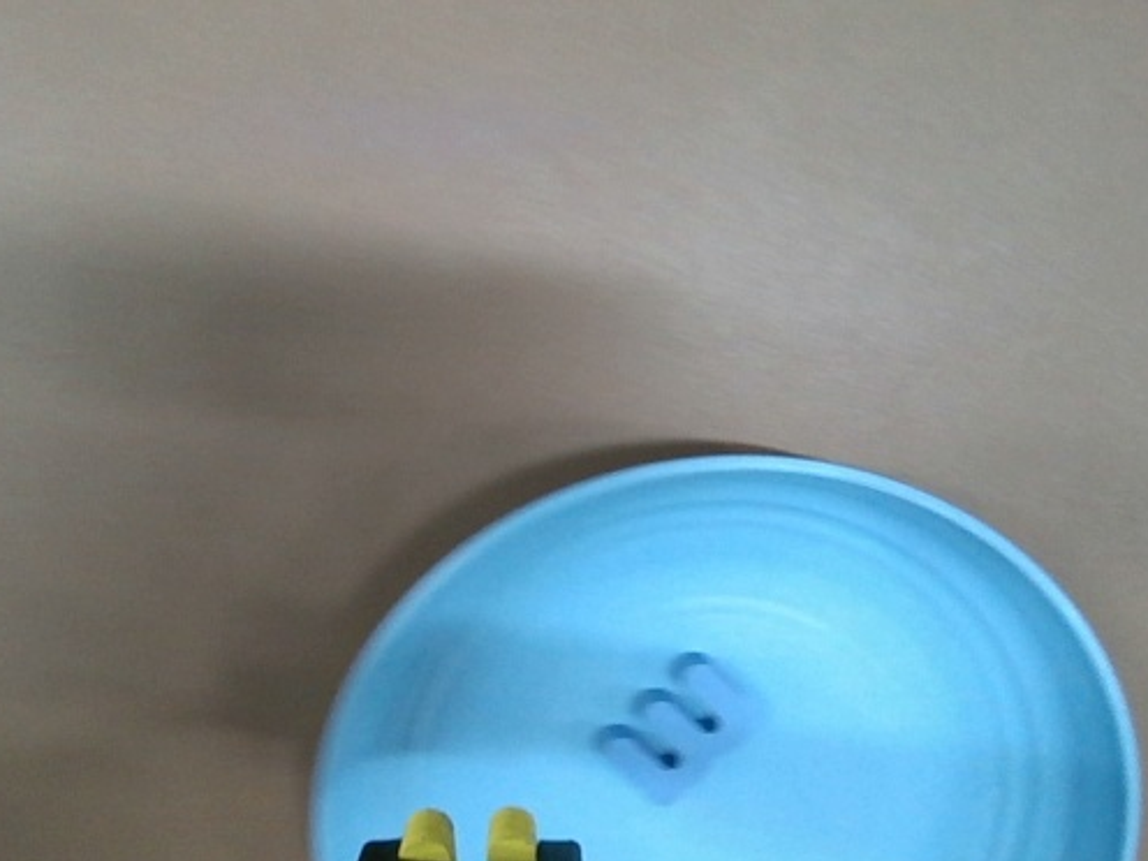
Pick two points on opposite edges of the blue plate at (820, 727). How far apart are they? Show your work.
Actual size ≈ 18.3 cm
Opposite edges: (377, 632), (1137, 837)
Size in pixels = sqrt((1137 - 377)^2 + (837 - 632)^2) = 787 px
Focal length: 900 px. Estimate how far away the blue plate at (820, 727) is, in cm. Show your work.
Distance = focal length * actual size / size in pixels = 900 * 18.3 / 787 = 20.9 cm
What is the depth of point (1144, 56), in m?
0.187
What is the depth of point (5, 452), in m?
0.218
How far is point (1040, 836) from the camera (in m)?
0.222
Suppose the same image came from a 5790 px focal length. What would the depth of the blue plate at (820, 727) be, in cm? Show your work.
Distance = focal length * actual size / size in pixels = 5790 * 18.3 / 787 = 134.6 cm
